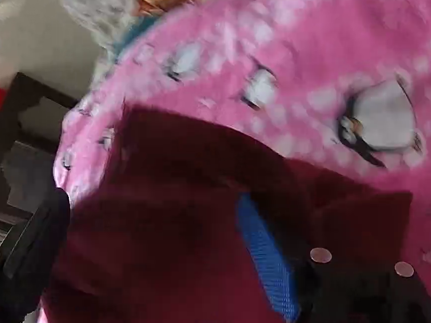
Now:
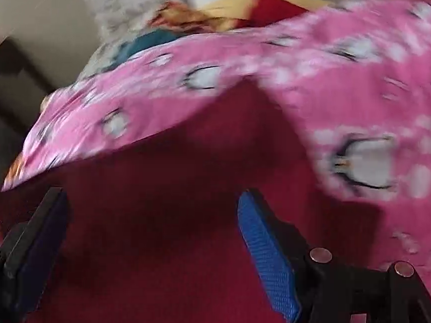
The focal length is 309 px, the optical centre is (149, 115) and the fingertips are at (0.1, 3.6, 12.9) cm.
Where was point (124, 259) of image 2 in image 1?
[146, 280]
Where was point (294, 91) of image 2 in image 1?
[278, 48]
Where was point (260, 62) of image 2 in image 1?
[236, 24]
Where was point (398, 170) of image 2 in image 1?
[422, 120]
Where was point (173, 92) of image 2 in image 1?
[162, 87]
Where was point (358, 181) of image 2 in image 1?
[375, 146]
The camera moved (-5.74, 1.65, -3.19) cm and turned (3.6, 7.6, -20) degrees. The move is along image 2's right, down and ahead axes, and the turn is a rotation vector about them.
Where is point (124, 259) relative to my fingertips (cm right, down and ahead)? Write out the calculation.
Match in image 1: (146, 280)
Lens distortion: too large to triangulate
Estimated depth: about 21.2 cm
Right of the camera: about -1.8 cm
Down from the camera: about 10.8 cm
From the fingertips = (right, down, depth) - fingertips = (-1.8, 10.8, 21.2) - (0.1, 3.6, 12.9) = (-1.9, 7.2, 8.3) cm
Between the fingers? no
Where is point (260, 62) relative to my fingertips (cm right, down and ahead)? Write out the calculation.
Match in image 1: (236, 24)
Lens distortion: small
Corrected for the turn = (236, 24) rotated by (-3.6, -7.6, 20) degrees = (214, 74)
Shift in x = 214 - 260 = -46 px
Pixels from centre = 214 - 149 = 65 px
Depth = (focal length * move right - pixels from centre * move ahead) / shift = (309 * (-5.74) - 65 * (-3.19)) / (-46) = (-1773.66 - (-207.35)) / (-46) = -1566.31 / (-46) = 34.1 cm
Right of the camera: about 13.0 cm
Down from the camera: about -6.1 cm
From the fingertips = (right, down, depth) - fingertips = (13.0, -6.1, 34.1) - (0.1, 3.6, 12.9) = (12.9, -9.7, 21.2) cm
Between the fingers? no
